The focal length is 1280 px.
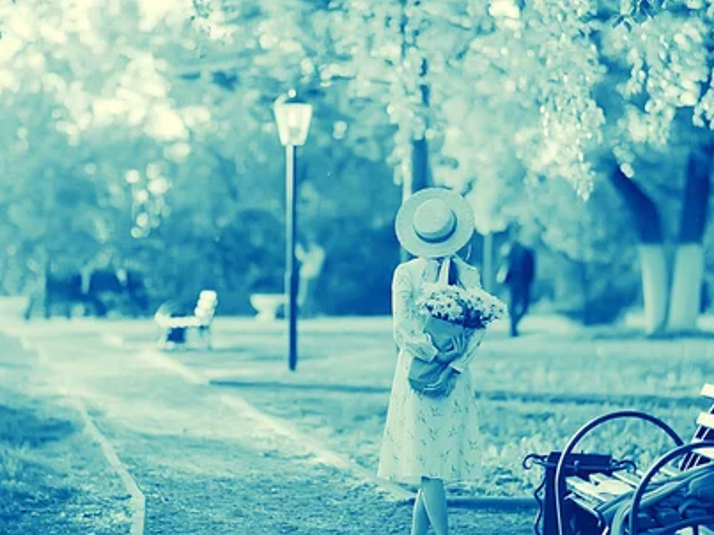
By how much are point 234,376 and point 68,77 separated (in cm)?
2352

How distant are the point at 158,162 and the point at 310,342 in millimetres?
17534

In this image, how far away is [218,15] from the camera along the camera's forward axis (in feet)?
50.3

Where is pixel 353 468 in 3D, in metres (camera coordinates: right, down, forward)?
(-0.03, 1.55, 9.85)

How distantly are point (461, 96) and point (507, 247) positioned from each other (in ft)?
44.4

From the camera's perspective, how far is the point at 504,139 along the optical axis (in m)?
22.3

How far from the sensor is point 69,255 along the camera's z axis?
1606 inches

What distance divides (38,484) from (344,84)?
11.6 metres

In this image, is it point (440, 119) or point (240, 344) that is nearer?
point (440, 119)

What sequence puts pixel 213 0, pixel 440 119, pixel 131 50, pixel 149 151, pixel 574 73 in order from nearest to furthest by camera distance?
pixel 574 73
pixel 213 0
pixel 440 119
pixel 131 50
pixel 149 151

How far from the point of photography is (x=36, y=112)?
127ft

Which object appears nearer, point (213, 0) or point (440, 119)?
point (213, 0)

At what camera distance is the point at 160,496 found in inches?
347

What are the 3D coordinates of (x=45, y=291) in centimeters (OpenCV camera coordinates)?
(-989, 76, 4081)

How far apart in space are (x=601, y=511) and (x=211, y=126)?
36.3 m

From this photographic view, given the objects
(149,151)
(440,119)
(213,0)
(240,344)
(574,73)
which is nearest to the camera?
(574,73)

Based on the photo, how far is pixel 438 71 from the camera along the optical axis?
576 inches

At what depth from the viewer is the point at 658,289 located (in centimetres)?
2738

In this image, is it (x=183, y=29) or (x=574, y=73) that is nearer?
(x=574, y=73)

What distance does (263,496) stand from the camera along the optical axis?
884 centimetres

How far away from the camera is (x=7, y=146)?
3825 cm

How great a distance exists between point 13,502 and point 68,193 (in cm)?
3244

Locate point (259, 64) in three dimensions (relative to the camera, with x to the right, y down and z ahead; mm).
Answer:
(-1385, -2885, 18300)
